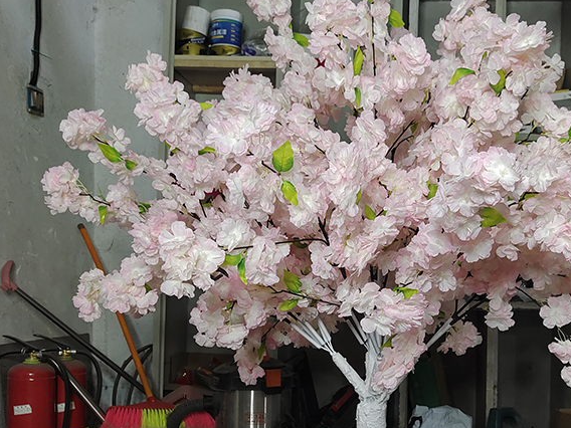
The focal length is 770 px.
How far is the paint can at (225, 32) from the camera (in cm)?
303.0
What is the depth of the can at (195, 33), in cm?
303.0
